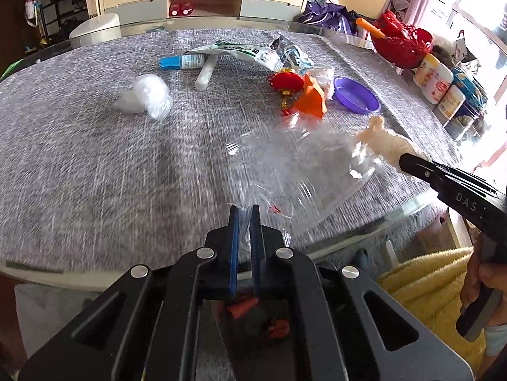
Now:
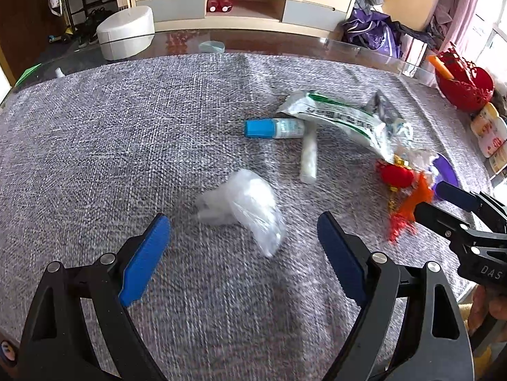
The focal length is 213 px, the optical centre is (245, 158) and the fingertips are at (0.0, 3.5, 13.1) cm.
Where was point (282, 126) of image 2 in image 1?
[186, 58]
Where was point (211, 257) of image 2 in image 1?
[121, 133]
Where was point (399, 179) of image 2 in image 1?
[284, 81]
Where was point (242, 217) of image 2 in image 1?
[141, 98]
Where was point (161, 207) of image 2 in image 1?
[98, 112]
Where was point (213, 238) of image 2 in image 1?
[126, 122]
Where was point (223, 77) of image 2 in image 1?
[157, 44]
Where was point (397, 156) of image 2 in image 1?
[284, 67]
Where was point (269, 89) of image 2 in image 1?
[188, 46]
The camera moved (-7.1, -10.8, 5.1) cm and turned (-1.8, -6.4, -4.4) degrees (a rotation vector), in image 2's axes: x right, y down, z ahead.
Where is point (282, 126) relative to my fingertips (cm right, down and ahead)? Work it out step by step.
Same point in image 1: (186, 58)
Lens distortion: too large to triangulate
Depth ≈ 18.9 cm
Right of the camera = (x − centre x) × depth / focal length = (282 − 245) × 18.9 / 213 = 3.3 cm
Down from the camera = (y − centre y) × depth / focal length = (126 − 158) × 18.9 / 213 = -2.8 cm
Offset = (right, down, depth) − fingertips = (3.3, -2.8, 18.9) − (0.0, 3.5, 13.1) = (3.3, -6.3, 5.8) cm
Between the fingers? no
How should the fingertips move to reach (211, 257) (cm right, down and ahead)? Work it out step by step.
Same point in image 1: (121, 133)
Lens distortion: too large to triangulate
Depth ≈ 13.7 cm
Right of the camera ≈ -2.4 cm
Down from the camera ≈ 7.0 cm
Offset = (right, down, depth) − fingertips = (-2.4, 7.0, 13.7) − (0.0, 3.5, 13.1) = (-2.4, 3.5, 0.6) cm
Between the fingers? no
